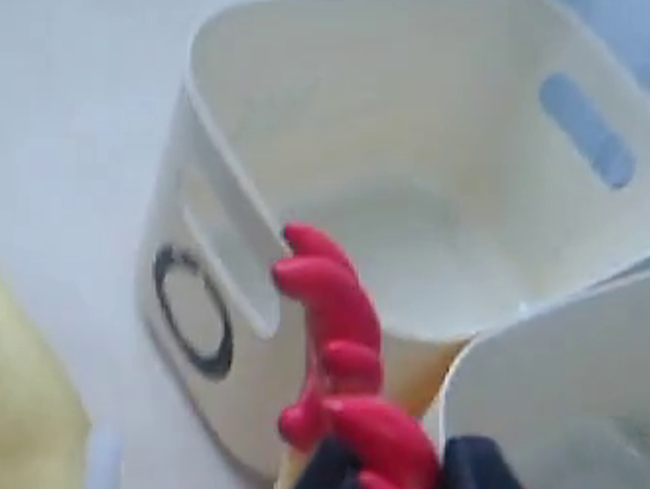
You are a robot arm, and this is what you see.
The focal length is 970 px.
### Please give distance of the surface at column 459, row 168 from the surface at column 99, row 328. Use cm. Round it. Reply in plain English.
The surface at column 99, row 328 lies at a distance from the surface at column 459, row 168 of about 24 cm.

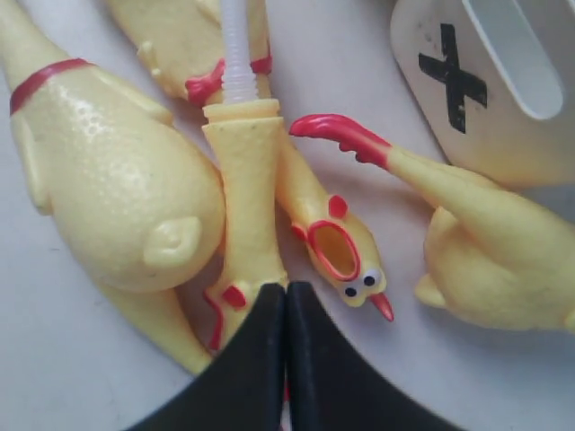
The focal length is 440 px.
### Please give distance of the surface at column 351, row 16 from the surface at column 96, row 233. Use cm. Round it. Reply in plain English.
The surface at column 96, row 233 lies at a distance from the surface at column 351, row 16 of about 22 cm.

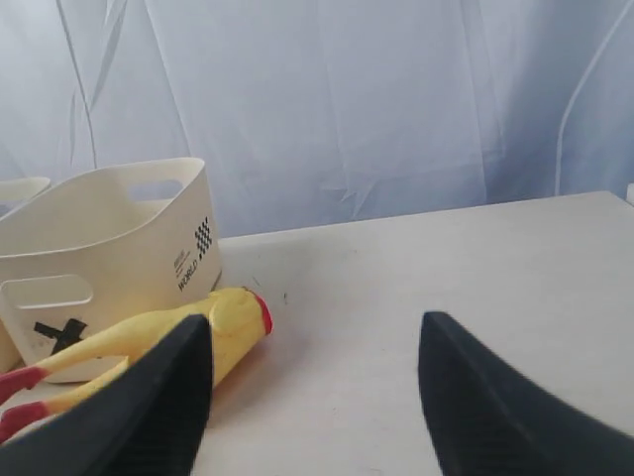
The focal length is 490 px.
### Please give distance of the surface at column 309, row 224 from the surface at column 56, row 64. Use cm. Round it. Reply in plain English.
The surface at column 56, row 64 lies at a distance from the surface at column 309, row 224 of about 47 cm.

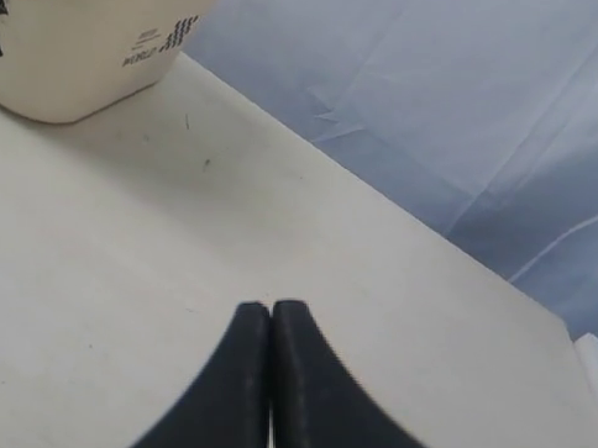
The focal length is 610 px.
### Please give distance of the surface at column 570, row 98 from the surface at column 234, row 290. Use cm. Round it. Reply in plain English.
The surface at column 234, row 290 lies at a distance from the surface at column 570, row 98 of about 51 cm.

